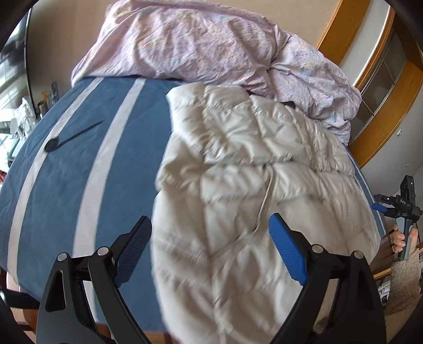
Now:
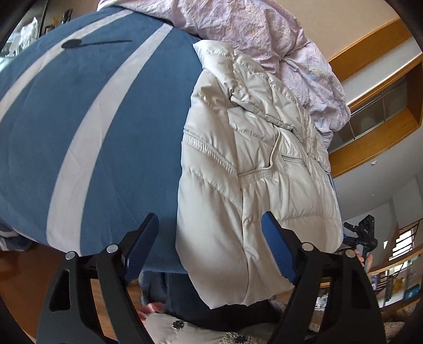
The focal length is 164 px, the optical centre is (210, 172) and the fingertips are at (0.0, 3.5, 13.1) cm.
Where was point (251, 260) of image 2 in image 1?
[224, 333]
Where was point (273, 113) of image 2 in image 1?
[260, 153]
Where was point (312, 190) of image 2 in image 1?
[325, 223]
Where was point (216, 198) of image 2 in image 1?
[181, 291]
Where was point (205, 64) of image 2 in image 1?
[172, 124]
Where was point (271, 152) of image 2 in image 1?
[261, 207]
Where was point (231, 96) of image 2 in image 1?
[205, 156]
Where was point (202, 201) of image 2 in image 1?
[167, 298]
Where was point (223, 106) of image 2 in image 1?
[197, 173]
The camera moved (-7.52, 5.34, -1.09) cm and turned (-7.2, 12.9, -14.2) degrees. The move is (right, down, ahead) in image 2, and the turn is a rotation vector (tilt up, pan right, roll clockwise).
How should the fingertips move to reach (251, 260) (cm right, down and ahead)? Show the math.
Match in image 1: (224, 333)
Lens distortion: too large to triangulate
Depth by eye ≈ 11.3 cm
Right of the camera ≈ 3.2 cm
Down from the camera ≈ 7.0 cm
Offset = (right, down, depth) - fingertips = (3.2, 7.0, 11.3) - (0.0, 3.5, 13.1) = (3.2, 3.5, -1.8) cm
Between the fingers? no
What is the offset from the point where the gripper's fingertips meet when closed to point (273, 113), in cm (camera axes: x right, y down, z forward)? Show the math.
Match in image 1: (260, 153)
Lens distortion: too large to triangulate
Depth by eye ≈ 24.4 cm
Right of the camera ≈ 10.3 cm
Down from the camera ≈ -9.7 cm
Offset = (right, down, depth) - fingertips = (10.3, -9.7, 24.4) - (0.0, 3.5, 13.1) = (10.3, -13.2, 11.3) cm
Between the fingers? no
